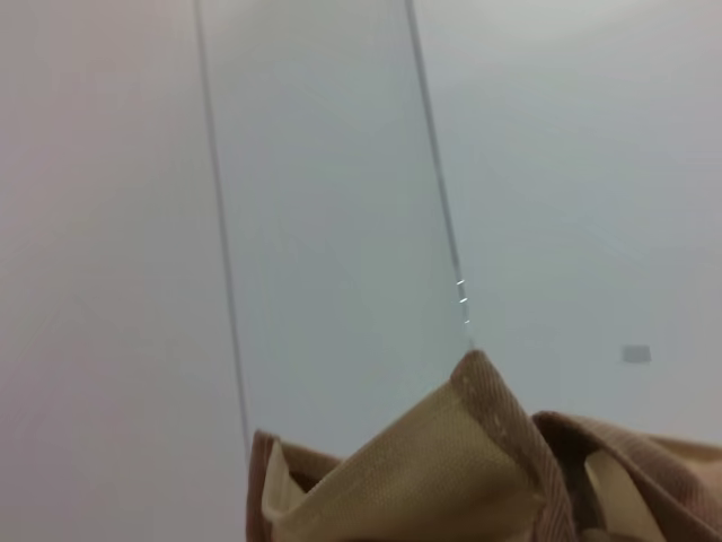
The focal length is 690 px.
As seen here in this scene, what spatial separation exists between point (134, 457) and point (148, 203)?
199mm

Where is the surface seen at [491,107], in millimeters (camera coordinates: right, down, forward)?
(184, -223, 923)

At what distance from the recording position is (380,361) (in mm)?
737

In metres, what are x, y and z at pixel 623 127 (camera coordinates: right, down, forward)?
(0.325, -0.178, 0.836)

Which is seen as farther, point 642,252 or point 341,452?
point 642,252

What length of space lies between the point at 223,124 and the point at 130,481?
0.332 meters

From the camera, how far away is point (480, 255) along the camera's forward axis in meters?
0.910

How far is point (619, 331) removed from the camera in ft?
2.682

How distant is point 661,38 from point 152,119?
60.3cm

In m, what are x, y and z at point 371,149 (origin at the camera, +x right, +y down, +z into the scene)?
(0.023, -0.155, 0.852)

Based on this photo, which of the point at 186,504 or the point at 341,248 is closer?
the point at 186,504

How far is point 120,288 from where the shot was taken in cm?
51.5

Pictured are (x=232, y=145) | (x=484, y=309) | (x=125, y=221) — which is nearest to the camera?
(x=125, y=221)

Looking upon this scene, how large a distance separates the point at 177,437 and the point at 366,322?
27.3 cm

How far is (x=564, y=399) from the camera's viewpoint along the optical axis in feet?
2.753

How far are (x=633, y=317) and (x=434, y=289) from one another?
9.24 inches

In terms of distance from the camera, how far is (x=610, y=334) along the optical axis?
0.822 metres

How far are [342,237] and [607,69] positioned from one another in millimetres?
399

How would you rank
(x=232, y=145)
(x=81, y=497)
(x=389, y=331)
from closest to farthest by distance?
(x=81, y=497), (x=232, y=145), (x=389, y=331)

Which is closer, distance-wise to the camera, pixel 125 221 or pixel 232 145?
pixel 125 221

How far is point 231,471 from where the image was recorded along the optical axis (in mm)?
546

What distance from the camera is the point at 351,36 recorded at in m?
0.879

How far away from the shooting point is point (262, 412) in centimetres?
58.6
